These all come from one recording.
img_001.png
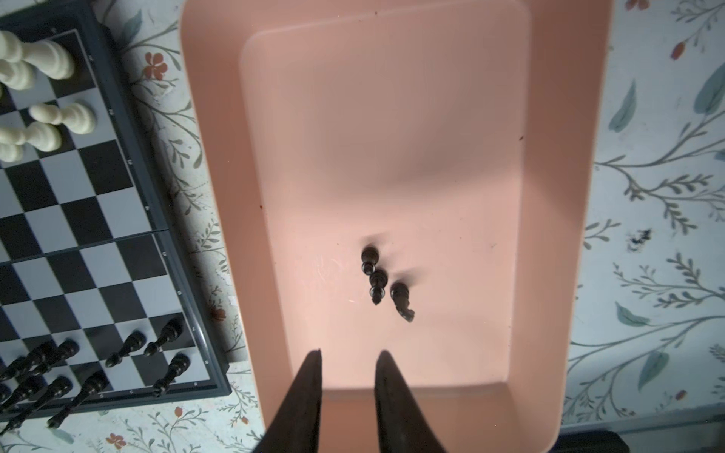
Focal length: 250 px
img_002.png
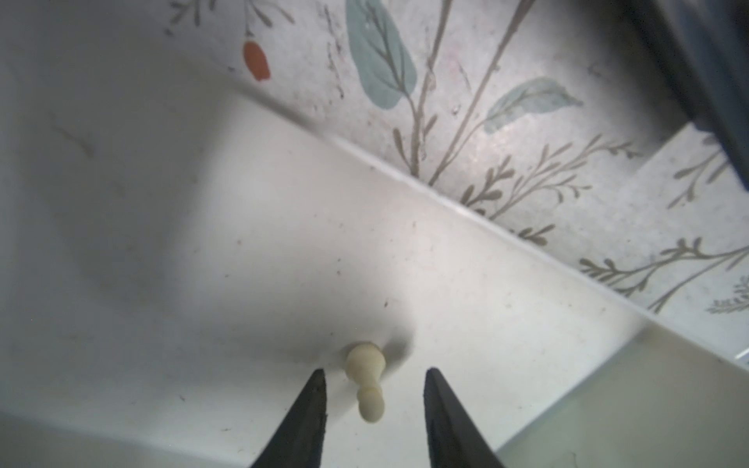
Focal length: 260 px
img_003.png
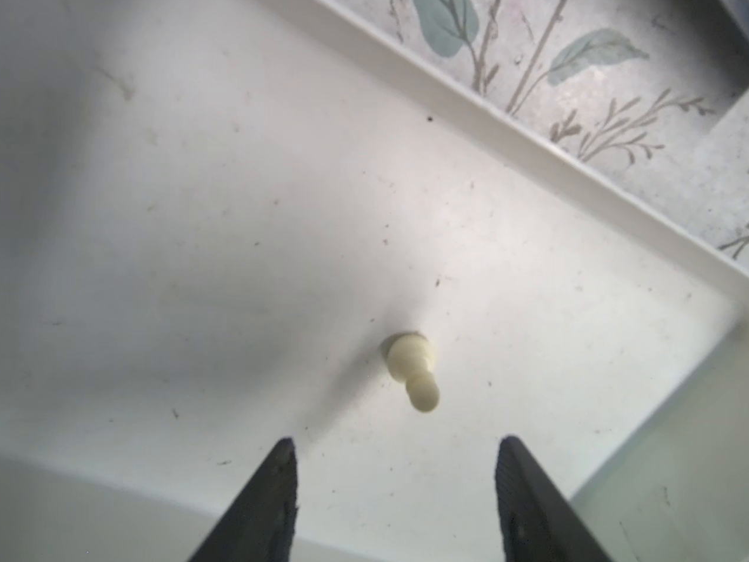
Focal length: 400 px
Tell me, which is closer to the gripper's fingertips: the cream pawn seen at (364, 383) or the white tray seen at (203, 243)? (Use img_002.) cream pawn
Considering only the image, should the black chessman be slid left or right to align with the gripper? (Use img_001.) right
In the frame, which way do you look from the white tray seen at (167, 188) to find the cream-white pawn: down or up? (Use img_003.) down
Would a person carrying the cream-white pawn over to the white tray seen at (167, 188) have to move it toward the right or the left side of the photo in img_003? left
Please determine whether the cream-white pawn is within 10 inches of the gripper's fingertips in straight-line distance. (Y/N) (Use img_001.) Y
